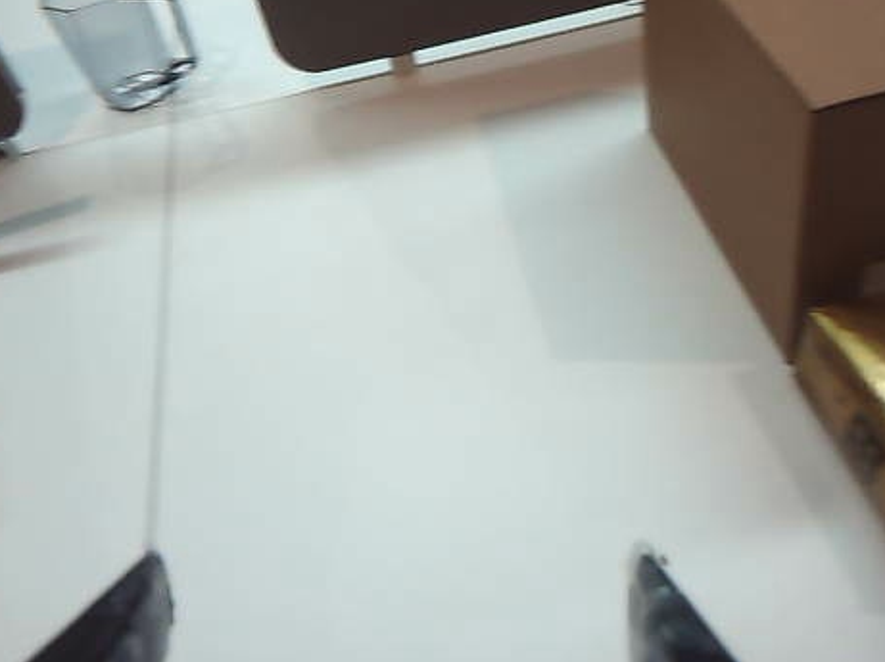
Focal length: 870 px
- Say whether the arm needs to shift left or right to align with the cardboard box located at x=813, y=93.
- Right
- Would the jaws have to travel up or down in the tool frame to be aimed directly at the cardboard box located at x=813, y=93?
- Down
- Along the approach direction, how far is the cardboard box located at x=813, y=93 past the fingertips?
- Roughly 29.3 cm
